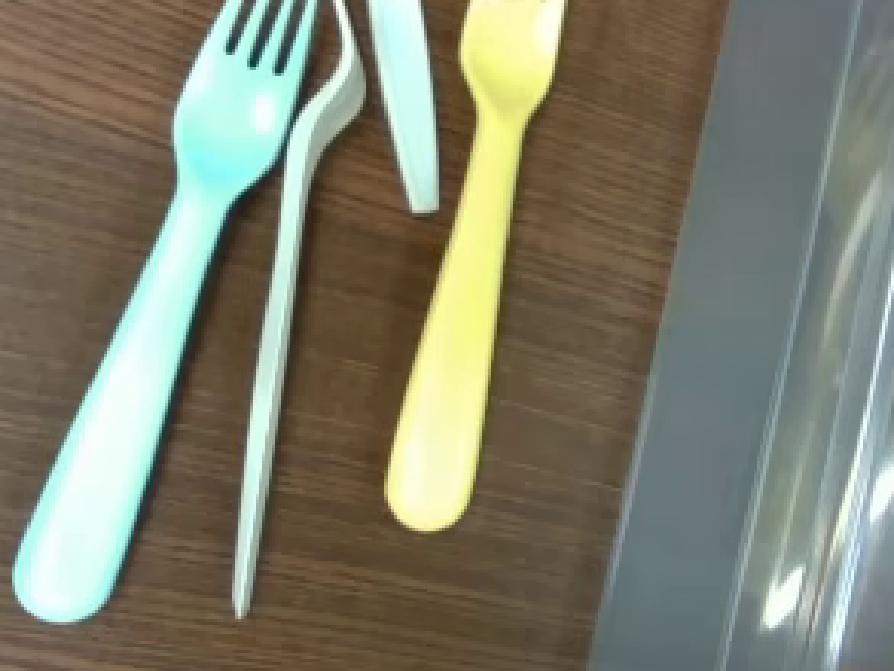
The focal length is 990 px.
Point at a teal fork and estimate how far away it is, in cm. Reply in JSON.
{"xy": [239, 89], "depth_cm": 23.1}
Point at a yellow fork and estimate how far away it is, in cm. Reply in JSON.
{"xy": [511, 38], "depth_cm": 24.9}
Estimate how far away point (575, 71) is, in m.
0.259
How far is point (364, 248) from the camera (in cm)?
24.5
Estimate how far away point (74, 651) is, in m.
0.228
